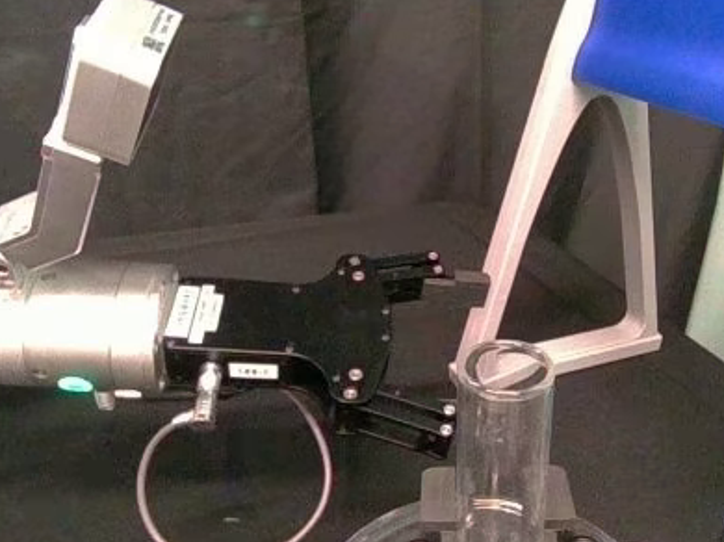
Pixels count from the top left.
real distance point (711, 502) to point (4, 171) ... 65 cm
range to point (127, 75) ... 23 cm
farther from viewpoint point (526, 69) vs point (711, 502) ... point (526, 69)
